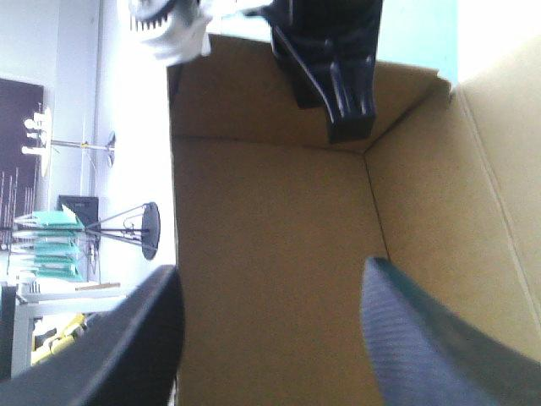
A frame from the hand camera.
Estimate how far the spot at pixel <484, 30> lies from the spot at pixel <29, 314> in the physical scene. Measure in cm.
~210.4 cm
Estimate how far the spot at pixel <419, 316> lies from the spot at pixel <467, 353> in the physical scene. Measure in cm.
~1.4 cm
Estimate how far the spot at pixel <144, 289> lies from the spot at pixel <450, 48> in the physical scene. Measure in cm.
~32.7 cm
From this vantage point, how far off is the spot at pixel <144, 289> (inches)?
3.9 in.
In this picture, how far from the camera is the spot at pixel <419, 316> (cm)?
Somewhere near 8.5 cm.
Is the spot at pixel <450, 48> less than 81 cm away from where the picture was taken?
yes
